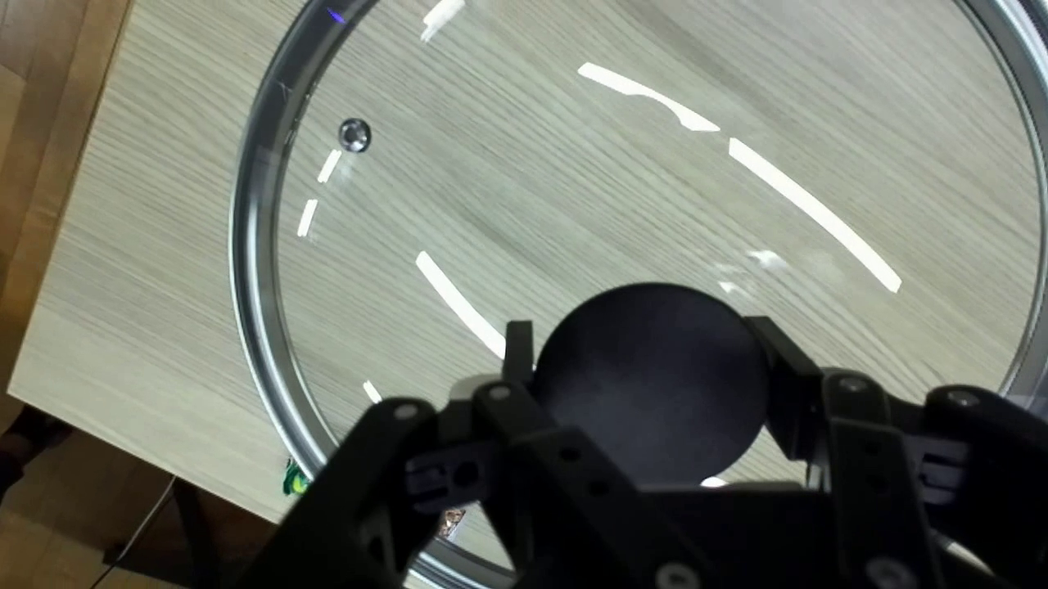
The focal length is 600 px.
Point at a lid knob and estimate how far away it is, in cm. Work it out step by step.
Pixel: (662, 384)
Opposite edges: (575, 309), (748, 448)
Size in pixels = √((748 − 575)² + (448 − 309)²) = 222 px
Real size ≈ 5.2 cm
Distance = focal length × real size / size in pixels = 600 × 5.2 / 222 = 14.1 cm
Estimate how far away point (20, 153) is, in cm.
117.5
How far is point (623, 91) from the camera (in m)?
0.31
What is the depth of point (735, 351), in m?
0.14
